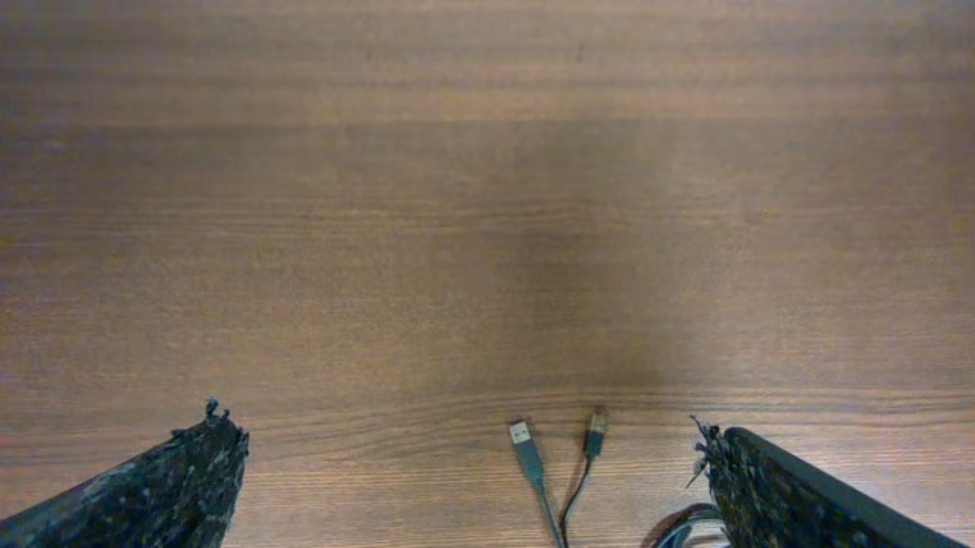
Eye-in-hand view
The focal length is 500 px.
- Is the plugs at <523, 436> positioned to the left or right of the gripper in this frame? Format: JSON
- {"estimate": "right"}
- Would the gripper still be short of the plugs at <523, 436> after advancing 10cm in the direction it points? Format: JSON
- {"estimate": true}
